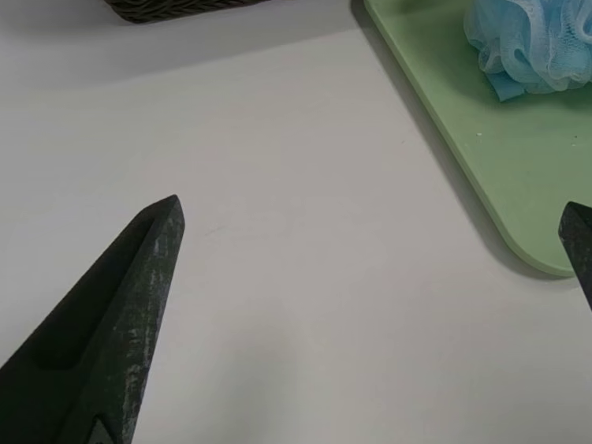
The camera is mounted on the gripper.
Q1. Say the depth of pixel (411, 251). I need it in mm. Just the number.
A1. 273

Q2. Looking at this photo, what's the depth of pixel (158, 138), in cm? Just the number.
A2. 31.3

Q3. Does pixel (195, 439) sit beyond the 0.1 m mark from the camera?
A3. Yes.

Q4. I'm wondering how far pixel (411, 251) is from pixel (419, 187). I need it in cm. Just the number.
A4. 4.3

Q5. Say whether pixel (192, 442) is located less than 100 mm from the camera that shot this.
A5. No.

